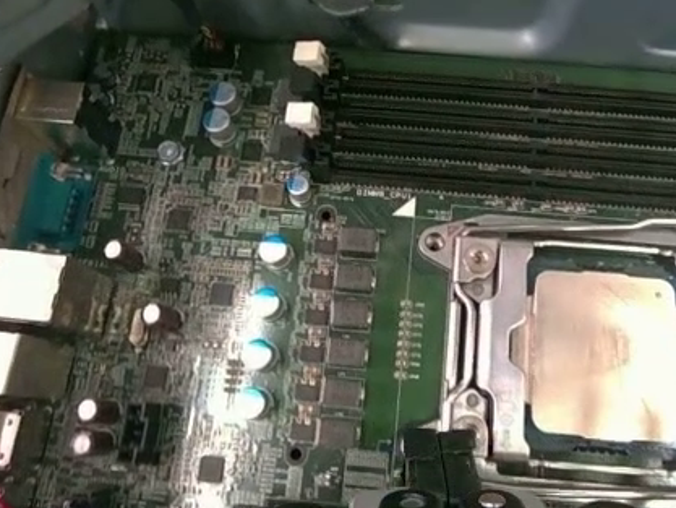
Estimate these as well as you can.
direct distance the pale silver-beige square cpu at <607, 353>–pixel <286, 94> = 4.7 in
more distant of the green motherboard at <211, 223> / the pale silver-beige square cpu at <607, 353> = the green motherboard
the silver frame cpu cover at <493, 341> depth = 6.7 in
